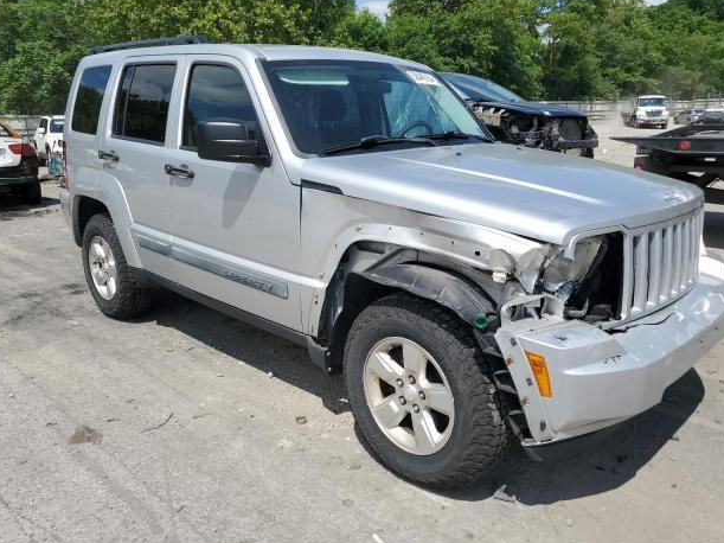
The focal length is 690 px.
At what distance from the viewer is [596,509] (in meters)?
3.01

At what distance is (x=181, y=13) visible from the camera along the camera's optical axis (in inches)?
860

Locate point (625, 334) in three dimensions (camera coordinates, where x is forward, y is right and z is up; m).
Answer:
(2.81, 1.08, -0.26)

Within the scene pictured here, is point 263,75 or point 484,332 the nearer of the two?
point 484,332

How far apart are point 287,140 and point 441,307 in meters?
1.27

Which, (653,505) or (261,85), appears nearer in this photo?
(653,505)

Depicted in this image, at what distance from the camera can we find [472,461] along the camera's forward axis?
287cm

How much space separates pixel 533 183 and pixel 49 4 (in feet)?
150

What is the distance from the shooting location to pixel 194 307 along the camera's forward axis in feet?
19.3

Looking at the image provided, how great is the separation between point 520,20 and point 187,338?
6077 centimetres

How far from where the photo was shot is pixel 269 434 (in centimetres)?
370

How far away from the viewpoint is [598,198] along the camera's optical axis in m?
2.98

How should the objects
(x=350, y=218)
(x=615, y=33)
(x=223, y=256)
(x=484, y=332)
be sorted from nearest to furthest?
(x=484, y=332) → (x=350, y=218) → (x=223, y=256) → (x=615, y=33)

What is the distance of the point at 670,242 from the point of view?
3141mm

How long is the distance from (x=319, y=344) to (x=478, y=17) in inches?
1717

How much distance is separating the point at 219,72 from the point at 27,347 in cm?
254

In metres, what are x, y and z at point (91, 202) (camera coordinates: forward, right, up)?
(5.51, -2.16, 0.55)

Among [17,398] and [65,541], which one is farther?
[17,398]

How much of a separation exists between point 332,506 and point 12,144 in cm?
1045

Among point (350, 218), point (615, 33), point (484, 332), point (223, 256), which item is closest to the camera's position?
point (484, 332)

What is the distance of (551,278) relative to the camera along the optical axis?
274cm

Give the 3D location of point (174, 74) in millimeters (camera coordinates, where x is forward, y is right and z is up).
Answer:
(4373, -1187, 1251)

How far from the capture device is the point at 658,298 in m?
3.09
